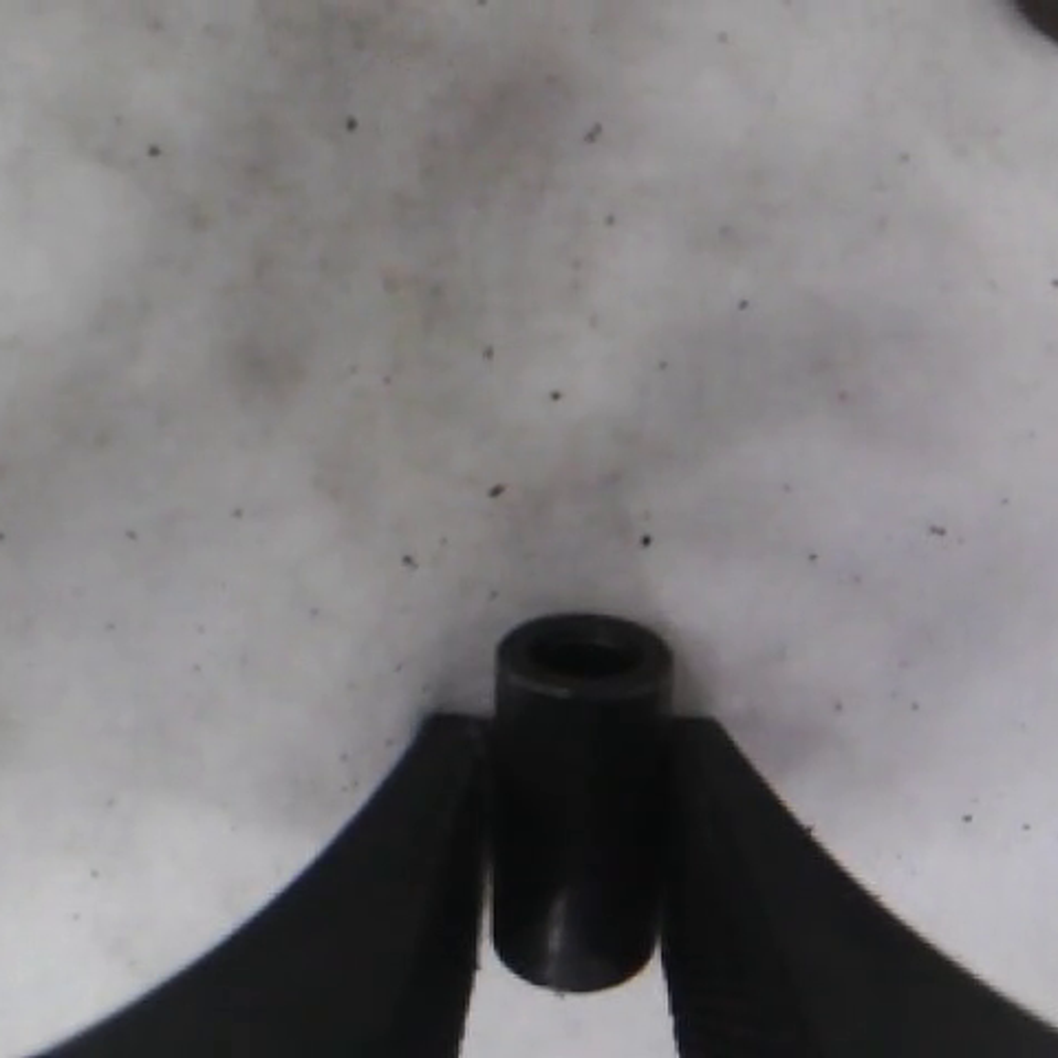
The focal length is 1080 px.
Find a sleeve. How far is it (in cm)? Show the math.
Position in the image: (580, 827)
Endpoints: (580, 613), (580, 992)
Apparent span = 992 - 613 = 379 px
Real span ≈ 3.7 cm
Distance from the camera = focal length * real span / apparent span = 1080 * 3.7 / 379 = 10.5 cm
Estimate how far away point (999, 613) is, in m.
0.120
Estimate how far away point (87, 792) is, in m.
0.113
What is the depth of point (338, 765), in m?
0.116
